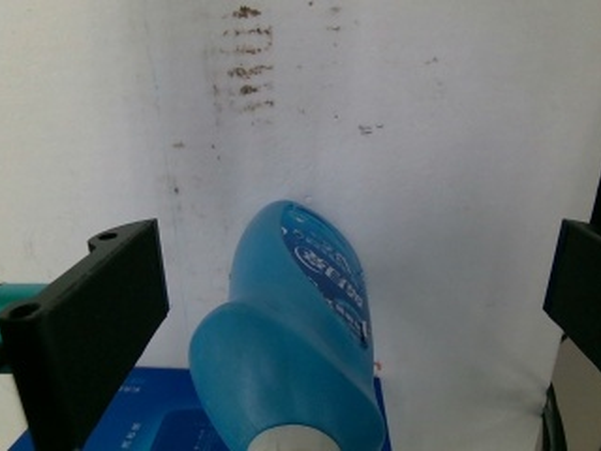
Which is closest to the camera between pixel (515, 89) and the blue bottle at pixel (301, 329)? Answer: The blue bottle at pixel (301, 329).
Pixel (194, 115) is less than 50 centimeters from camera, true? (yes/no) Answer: Yes.
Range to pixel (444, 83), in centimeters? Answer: Approx. 26.4 centimeters.
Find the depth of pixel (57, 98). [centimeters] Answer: Approx. 28.5 centimeters.
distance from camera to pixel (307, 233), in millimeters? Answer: Approx. 246 millimeters.
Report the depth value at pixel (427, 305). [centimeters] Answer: Approx. 31.4 centimeters.
